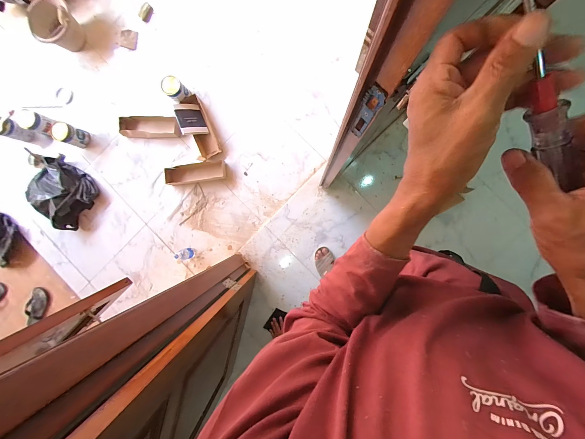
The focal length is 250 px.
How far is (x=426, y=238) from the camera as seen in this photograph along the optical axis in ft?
4.42

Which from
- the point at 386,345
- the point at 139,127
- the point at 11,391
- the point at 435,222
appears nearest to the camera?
the point at 386,345

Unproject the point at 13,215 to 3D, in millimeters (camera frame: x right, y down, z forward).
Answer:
(-1881, -24, 1659)

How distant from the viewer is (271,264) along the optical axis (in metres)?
1.41

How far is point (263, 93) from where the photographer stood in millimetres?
1454

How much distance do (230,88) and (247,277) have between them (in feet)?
3.52

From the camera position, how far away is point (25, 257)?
1.65 meters

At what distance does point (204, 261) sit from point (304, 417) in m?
1.41

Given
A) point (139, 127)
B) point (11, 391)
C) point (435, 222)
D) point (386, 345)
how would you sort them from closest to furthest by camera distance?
point (386, 345), point (11, 391), point (435, 222), point (139, 127)

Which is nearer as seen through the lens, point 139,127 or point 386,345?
point 386,345

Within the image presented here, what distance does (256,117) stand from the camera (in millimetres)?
1438

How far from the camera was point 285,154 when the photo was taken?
141.7cm

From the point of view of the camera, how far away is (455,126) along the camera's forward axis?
7.14 inches

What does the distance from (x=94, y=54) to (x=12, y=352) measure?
1693mm

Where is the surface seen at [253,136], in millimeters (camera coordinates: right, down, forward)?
(-224, -480, 1418)

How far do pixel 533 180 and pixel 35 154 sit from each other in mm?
2107

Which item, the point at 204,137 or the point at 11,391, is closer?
the point at 11,391

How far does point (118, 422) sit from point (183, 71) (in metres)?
1.65

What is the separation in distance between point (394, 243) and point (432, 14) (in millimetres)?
193

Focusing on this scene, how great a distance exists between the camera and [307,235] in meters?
1.39

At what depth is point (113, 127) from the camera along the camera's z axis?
144.3 cm

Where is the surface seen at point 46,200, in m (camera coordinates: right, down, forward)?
(-1.434, -0.110, 1.434)
